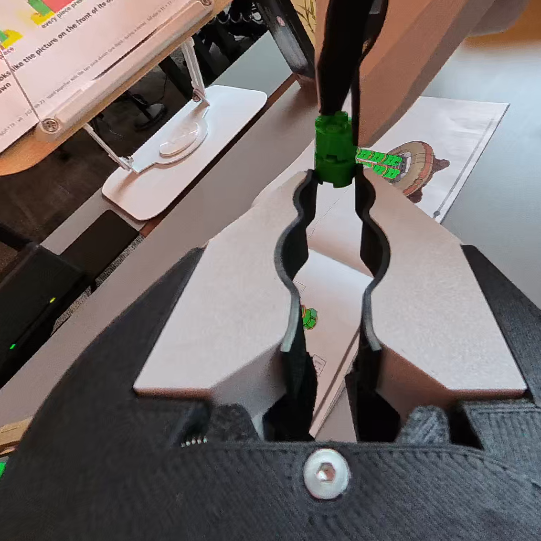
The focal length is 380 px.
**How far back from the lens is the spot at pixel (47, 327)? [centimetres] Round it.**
46 centimetres

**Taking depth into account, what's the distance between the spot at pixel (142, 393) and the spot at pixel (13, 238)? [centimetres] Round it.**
204 centimetres

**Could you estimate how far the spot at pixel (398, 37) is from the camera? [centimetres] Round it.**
9 centimetres

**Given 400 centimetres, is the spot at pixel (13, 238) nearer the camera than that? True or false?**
true

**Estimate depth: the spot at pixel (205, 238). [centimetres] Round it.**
40 centimetres

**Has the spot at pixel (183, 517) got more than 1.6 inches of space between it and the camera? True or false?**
true

